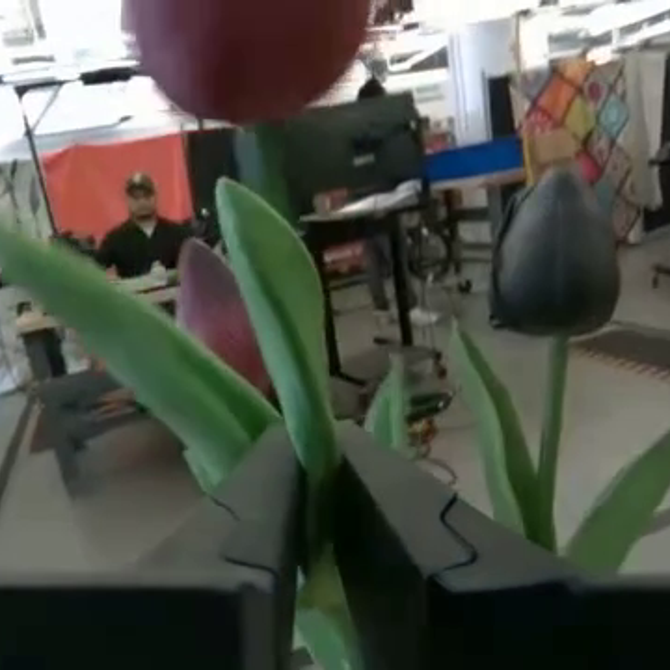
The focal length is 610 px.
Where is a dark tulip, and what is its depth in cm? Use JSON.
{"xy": [555, 244], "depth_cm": 16.6}
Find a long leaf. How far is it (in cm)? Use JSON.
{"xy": [657, 458], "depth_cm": 15.6}
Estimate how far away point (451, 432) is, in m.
2.633
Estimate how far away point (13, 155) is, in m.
4.499
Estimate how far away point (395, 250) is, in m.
3.342
